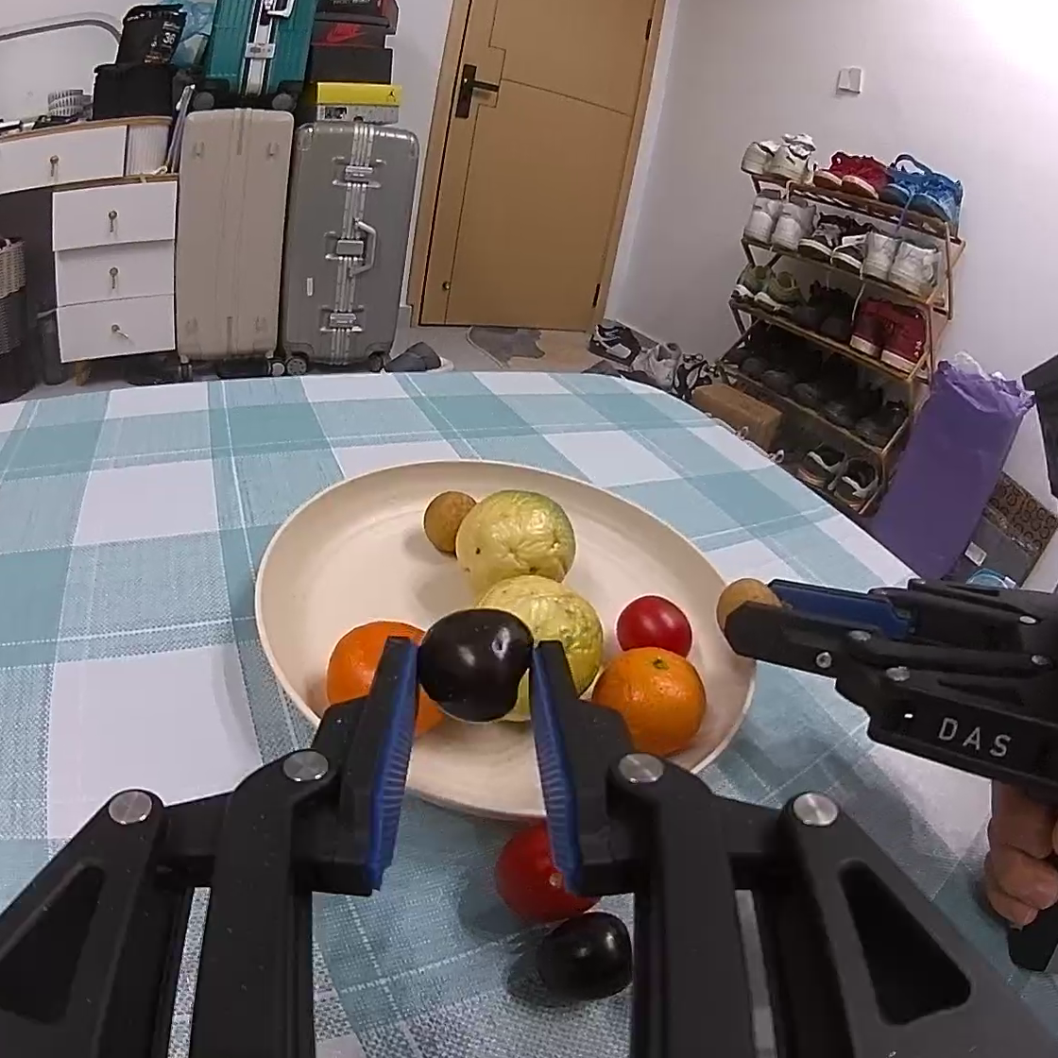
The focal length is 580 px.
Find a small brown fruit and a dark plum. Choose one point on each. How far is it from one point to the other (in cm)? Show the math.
Small brown fruit: pixel (448, 513), depth ≈ 28.9 cm
Dark plum: pixel (473, 663), depth ≈ 11.7 cm
Gap in the image plane ≈ 3.1 cm
Depth gap = 28.9 - 11.7 = 17.2 cm
Straight-line distance = sqrt(gap in the image plane^2 + depth gap^2) = sqrt(3.1^2 + 17.2^2) = 17.5 cm
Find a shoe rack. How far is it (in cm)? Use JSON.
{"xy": [839, 290], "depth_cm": 160.5}
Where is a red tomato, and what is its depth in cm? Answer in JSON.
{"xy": [537, 876], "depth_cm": 13.9}
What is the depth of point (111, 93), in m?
1.201
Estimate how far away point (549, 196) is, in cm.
230.7
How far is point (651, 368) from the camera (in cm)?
233.0
